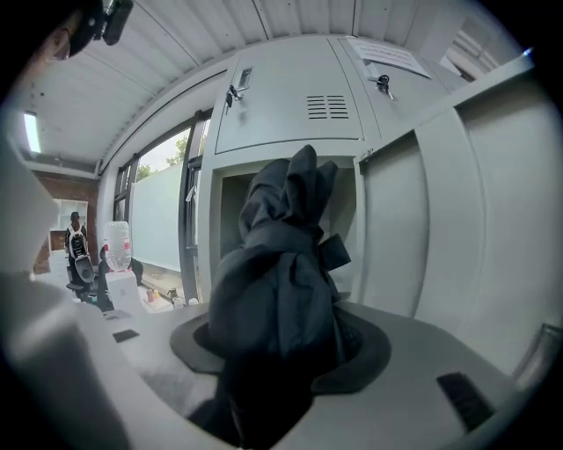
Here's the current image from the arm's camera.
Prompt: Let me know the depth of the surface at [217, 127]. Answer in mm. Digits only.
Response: 217

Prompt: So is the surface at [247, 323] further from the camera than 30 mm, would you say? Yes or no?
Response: Yes.

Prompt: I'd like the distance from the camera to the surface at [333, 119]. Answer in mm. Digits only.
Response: 172

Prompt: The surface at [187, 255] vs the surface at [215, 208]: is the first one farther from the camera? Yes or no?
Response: Yes.

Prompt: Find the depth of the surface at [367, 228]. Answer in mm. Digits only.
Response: 166

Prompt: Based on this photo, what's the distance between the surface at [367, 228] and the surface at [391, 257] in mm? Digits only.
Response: 55

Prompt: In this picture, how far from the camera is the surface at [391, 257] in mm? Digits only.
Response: 122

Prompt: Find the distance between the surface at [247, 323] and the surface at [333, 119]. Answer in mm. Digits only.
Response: 273

